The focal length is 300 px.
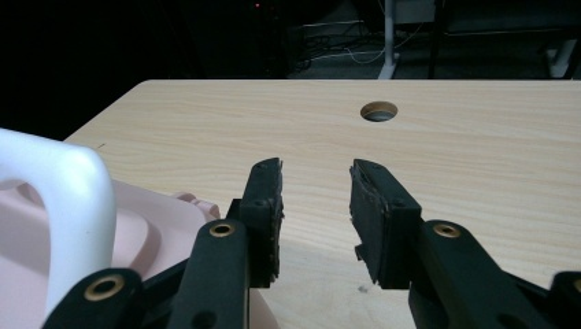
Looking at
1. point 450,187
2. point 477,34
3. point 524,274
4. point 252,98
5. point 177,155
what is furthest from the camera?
point 477,34

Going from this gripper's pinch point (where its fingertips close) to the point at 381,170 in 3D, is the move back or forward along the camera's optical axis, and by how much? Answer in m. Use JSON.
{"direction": "back", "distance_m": 0.020}

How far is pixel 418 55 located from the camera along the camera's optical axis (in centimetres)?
167.6

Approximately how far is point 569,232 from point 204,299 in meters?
0.309

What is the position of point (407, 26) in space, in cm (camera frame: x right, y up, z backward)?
(65.9, 77.0, -166.0)

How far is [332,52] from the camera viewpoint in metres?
1.941

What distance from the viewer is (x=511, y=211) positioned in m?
0.263

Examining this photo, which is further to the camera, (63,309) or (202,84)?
(202,84)

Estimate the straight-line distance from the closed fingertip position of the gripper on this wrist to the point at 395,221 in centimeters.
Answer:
4.4

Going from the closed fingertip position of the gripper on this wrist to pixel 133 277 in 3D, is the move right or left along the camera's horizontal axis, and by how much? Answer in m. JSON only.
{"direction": "left", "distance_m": 0.040}

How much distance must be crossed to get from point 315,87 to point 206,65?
3.776ft

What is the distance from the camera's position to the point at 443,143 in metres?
0.341

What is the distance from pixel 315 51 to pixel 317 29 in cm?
23.3

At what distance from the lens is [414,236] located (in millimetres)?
72

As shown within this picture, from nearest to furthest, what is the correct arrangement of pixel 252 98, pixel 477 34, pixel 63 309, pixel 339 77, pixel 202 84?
pixel 63 309, pixel 252 98, pixel 202 84, pixel 477 34, pixel 339 77

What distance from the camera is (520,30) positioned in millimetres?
928

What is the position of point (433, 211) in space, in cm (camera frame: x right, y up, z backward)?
(13.6, -4.5, -28.0)

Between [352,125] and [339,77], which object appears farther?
[339,77]

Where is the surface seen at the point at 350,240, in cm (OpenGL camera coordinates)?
(5.6, -7.1, -27.8)

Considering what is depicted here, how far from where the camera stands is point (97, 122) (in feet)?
1.884

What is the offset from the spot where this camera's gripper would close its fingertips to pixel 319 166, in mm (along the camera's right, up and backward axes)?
(27, 4, -244)

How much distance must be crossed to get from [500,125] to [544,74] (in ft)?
4.598

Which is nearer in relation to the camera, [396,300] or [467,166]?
[396,300]

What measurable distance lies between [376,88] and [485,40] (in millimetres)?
817

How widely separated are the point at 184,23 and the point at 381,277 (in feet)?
4.944

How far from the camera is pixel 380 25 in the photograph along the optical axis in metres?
1.863

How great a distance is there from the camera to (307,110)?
45.0 cm
